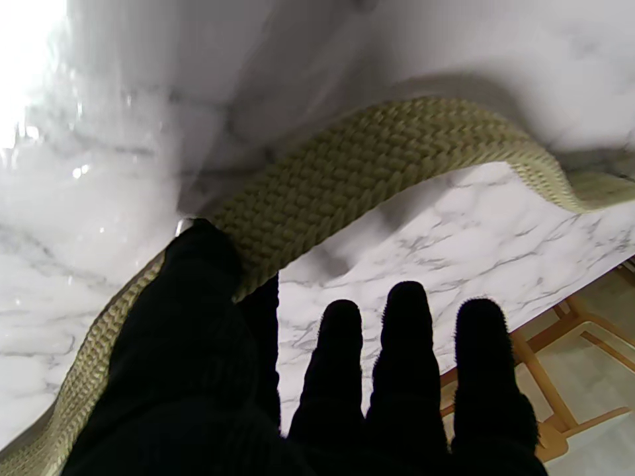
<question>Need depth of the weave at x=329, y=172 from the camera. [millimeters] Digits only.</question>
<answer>104</answer>
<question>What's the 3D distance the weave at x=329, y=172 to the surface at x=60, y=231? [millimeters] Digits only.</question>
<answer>83</answer>
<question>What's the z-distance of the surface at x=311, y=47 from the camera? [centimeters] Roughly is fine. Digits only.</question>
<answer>10</answer>
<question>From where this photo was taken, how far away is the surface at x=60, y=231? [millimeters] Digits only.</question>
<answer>109</answer>
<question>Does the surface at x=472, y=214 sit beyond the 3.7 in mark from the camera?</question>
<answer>yes</answer>
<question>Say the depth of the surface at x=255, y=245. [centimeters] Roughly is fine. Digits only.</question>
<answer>10</answer>
